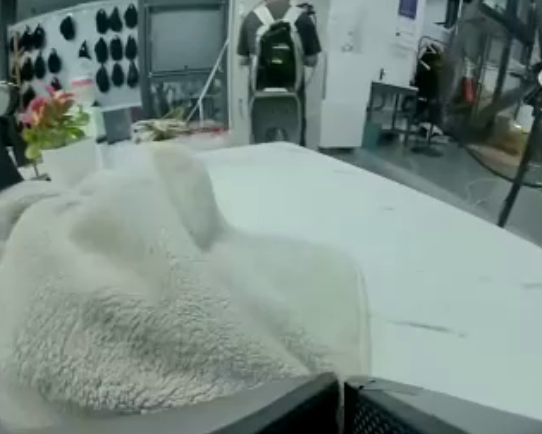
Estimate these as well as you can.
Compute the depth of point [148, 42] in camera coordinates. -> 265.9 cm
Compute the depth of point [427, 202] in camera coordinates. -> 30.4 cm
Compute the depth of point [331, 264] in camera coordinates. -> 16.5 cm
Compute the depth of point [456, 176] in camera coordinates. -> 198.4 cm
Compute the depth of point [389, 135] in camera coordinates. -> 326.5 cm
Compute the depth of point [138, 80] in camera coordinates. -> 278.7 cm
